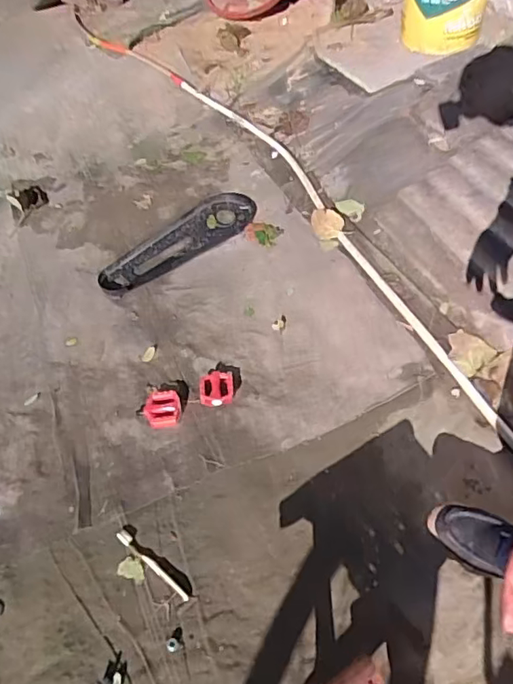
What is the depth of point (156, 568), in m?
0.982
